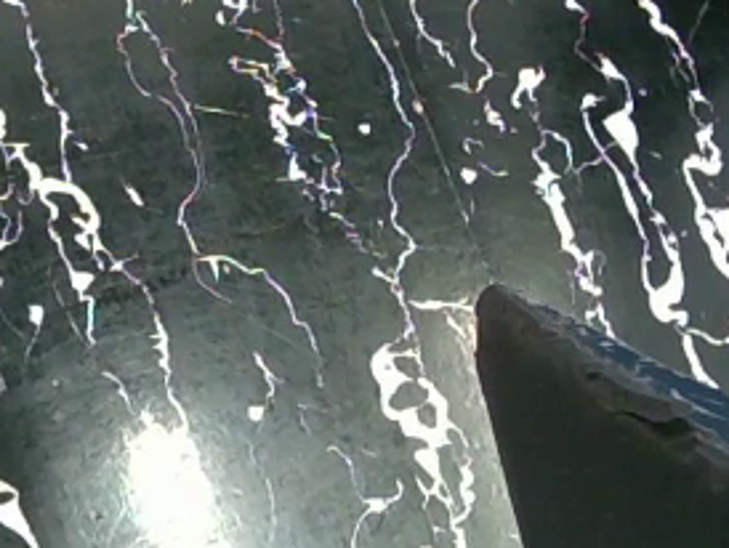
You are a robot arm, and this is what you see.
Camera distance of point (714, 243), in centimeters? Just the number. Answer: 48.5
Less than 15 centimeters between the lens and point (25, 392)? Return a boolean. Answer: False
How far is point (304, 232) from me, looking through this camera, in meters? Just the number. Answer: 0.417
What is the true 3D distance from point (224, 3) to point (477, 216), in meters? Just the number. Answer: 0.138
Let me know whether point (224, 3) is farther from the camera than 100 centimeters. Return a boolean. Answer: False
